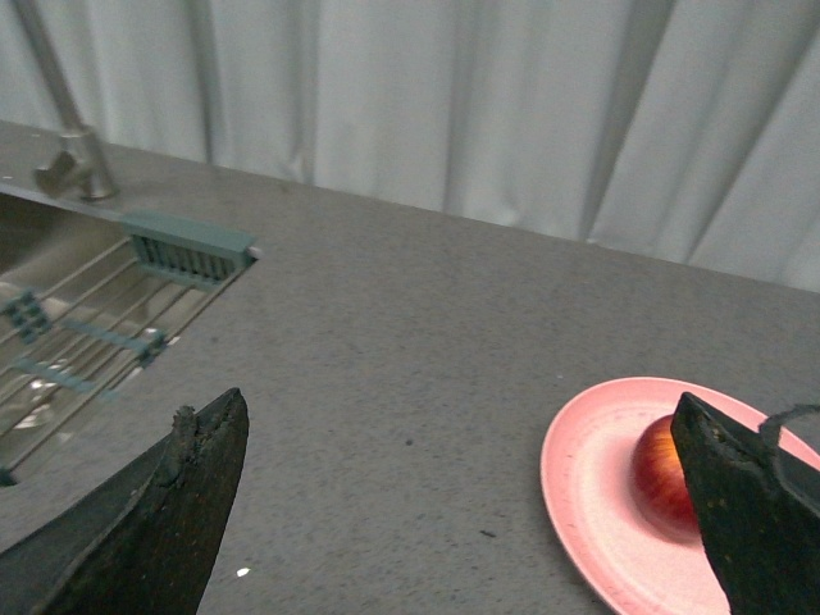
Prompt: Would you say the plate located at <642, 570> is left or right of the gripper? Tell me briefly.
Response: I'd say right.

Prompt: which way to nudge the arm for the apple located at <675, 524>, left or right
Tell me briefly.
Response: Hmm, right.

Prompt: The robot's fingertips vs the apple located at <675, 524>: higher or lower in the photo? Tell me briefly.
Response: In the photo, the robot's fingertips appear higher than the apple located at <675, 524>.

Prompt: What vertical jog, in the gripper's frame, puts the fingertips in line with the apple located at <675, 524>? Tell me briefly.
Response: Shift 8.6 inches down to line up.

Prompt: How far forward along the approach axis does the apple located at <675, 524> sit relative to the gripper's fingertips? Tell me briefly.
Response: Approx. 5.5 inches.

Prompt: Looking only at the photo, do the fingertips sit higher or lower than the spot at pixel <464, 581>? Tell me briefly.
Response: In the photo, the fingertips appear higher than the spot at pixel <464, 581>.

